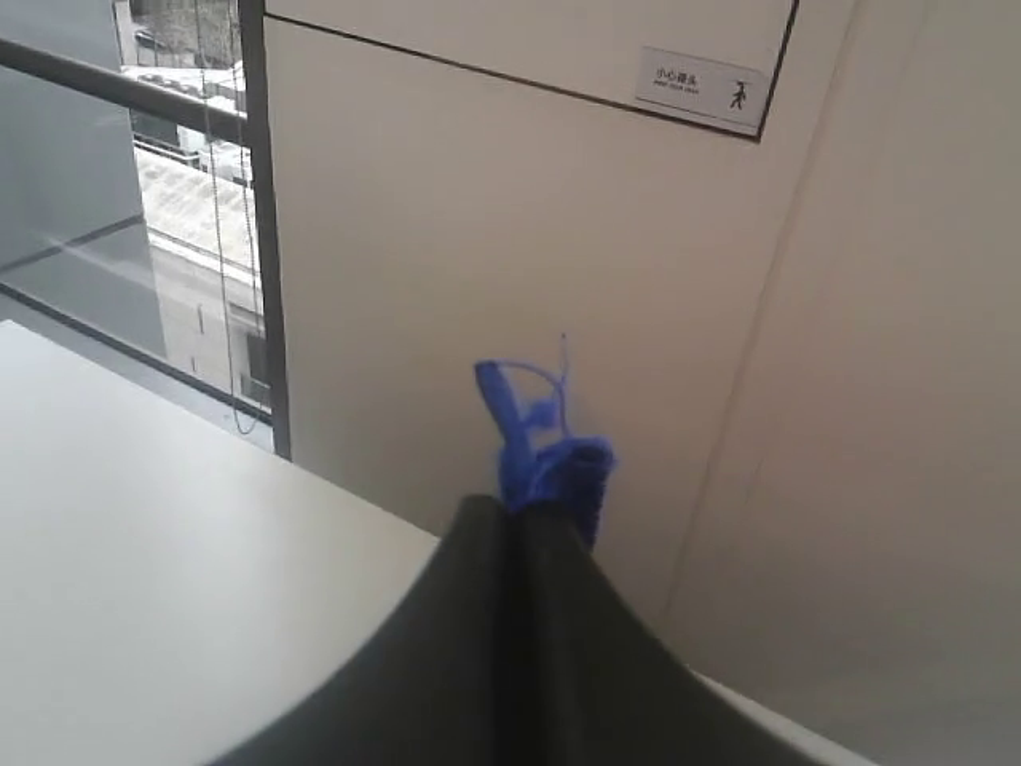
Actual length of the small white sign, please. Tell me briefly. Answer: The object referred to as the small white sign is roughly 14.9 cm long.
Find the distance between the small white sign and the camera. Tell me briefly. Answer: In camera coordinates, the small white sign has a depth of 89.6 cm.
